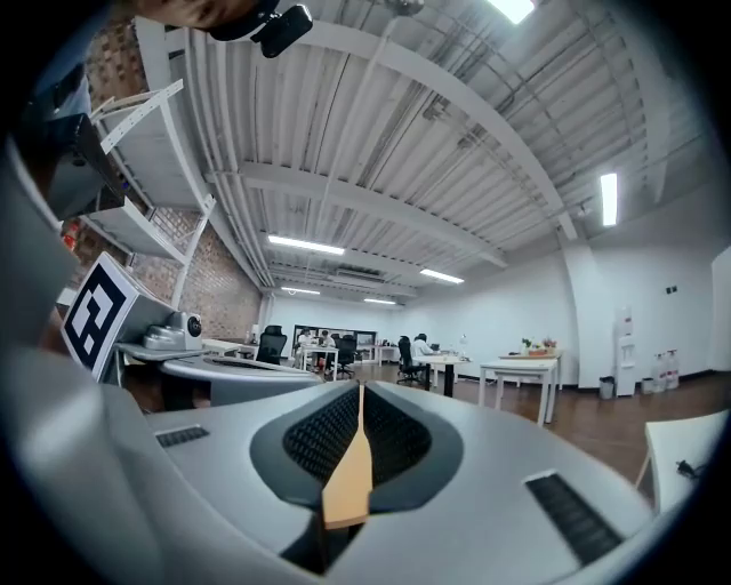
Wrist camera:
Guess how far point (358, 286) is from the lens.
5.397 meters.

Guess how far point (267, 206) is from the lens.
2.447 meters.

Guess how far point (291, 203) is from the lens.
2.430 meters.

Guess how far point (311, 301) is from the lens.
5.214 meters.

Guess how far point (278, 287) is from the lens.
4.840 meters.

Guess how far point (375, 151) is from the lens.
1.609 meters.

